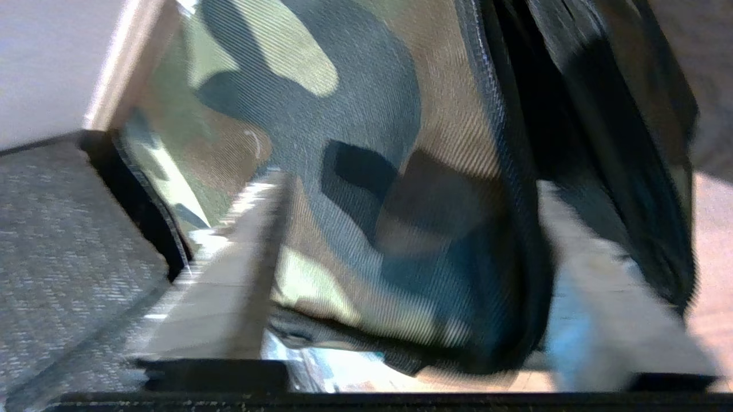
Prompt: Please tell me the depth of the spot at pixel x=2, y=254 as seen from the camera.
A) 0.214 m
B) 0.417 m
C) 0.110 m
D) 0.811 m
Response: B)

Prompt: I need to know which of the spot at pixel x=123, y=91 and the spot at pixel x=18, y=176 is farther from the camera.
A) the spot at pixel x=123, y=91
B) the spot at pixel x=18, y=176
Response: A)

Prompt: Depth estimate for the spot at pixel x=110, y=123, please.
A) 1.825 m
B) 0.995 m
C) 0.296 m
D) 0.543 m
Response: D)

